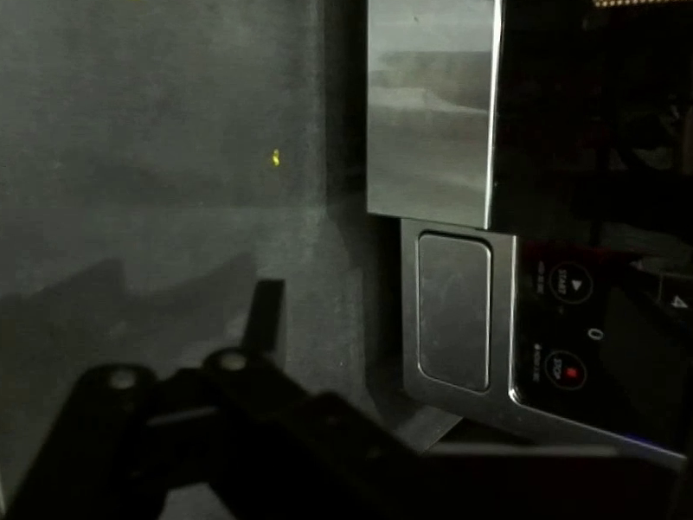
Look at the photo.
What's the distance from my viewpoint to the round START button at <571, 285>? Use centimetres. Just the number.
23.9
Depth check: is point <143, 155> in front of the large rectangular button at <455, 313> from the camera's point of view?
Yes
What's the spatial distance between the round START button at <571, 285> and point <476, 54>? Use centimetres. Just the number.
9.3
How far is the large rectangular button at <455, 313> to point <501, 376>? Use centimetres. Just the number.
3.1
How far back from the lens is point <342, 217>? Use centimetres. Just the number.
27.3
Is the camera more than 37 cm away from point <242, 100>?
No
